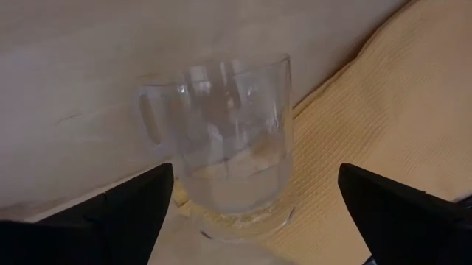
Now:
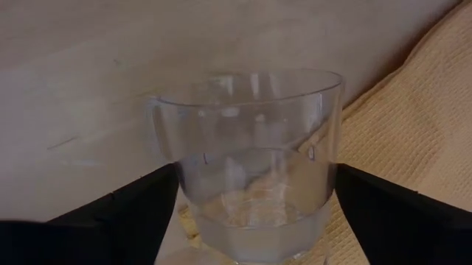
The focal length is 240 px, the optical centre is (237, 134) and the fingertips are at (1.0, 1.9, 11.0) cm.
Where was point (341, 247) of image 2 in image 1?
[308, 195]
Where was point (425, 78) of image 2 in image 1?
[374, 68]
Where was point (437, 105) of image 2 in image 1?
[384, 90]
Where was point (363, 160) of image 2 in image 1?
[326, 136]
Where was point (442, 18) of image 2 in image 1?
[385, 22]
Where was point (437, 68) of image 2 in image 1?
[383, 60]
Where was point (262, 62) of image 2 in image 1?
[242, 54]
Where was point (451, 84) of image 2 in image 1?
[394, 73]
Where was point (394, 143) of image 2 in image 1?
[351, 121]
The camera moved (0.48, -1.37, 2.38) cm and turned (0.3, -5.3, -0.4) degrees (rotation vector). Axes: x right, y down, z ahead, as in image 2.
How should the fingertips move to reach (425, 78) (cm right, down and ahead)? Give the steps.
Same point in image 1: (374, 68)
Lens distortion: small
Without the rotation = (374, 68) rotated by (-0.3, 5.3, 0.4) degrees = (405, 66)
Shift in x = 405 - 425 = -20 px
Pixels from centre = 405 - 237 = 168 px
Depth = (focal length * move right - pixels from centre * move ahead) / shift = (240 * 0.48 - 168 * 2.38) / (-20) = (115.2 - 399.84) / (-20) = -284.64 / (-20) = 14.2 cm
Right of the camera ~ 11.3 cm
Down from the camera ~ -3.4 cm
From the fingertips = (right, down, depth) - fingertips = (11.3, -3.4, 14.2) - (1.0, 1.9, 11.0) = (10.3, -5.3, 3.2) cm
If I closed now, would that point be between the fingertips? no
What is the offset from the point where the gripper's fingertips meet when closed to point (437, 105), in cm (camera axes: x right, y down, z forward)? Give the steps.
Same point in image 1: (384, 90)
Lens distortion: small
Without the rotation = (384, 90) rotated by (-0.3, 5.3, 0.4) degrees = (417, 90)
Shift in x = 417 - 437 = -20 px
Pixels from centre = 417 - 237 = 180 px
Depth = (focal length * move right - pixels from centre * move ahead) / shift = (240 * 0.48 - 180 * 2.38) / (-20) = (115.2 - 428.4) / (-20) = -313.2 / (-20) = 15.7 cm
Right of the camera ~ 13.3 cm
Down from the camera ~ -1.9 cm
From the fingertips = (right, down, depth) - fingertips = (13.3, -1.9, 15.7) - (1.0, 1.9, 11.0) = (12.3, -3.8, 4.7) cm
If I closed now, would that point be between the fingertips? no
